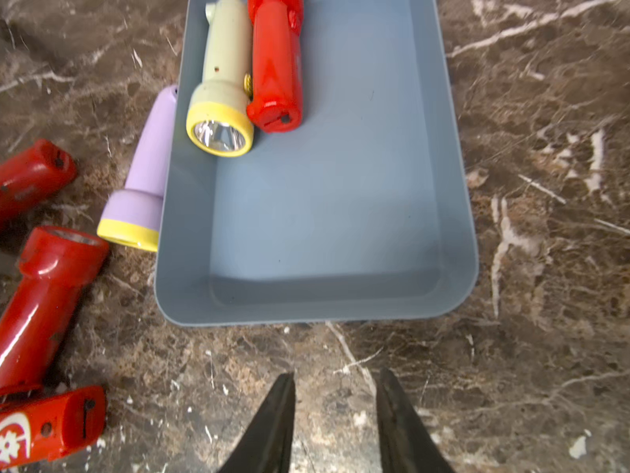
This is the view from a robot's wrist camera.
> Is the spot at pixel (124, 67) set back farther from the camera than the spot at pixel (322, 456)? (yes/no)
Yes
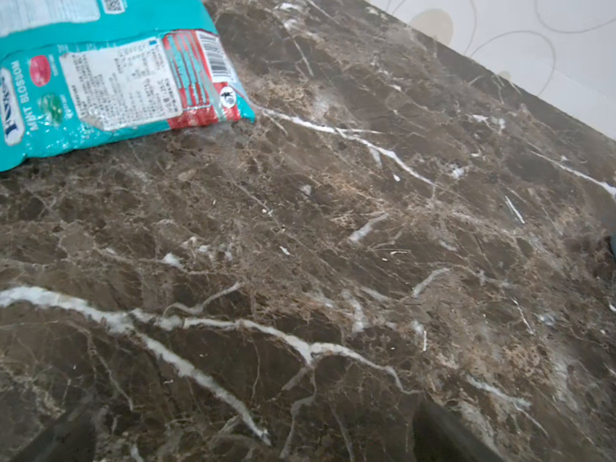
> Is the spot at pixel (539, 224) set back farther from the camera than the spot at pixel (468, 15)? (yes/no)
No
